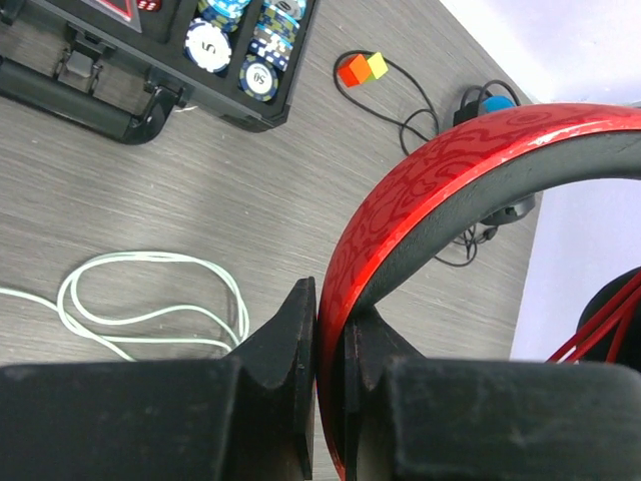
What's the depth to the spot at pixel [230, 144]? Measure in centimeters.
Approximately 43.7 cm
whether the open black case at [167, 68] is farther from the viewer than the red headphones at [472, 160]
Yes
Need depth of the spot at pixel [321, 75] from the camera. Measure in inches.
Approximately 19.7 in
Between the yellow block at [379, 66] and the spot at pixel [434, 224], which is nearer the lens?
The spot at pixel [434, 224]
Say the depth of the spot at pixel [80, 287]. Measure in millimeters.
Approximately 362 mm
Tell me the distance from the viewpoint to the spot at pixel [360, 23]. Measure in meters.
Approximately 0.534 m
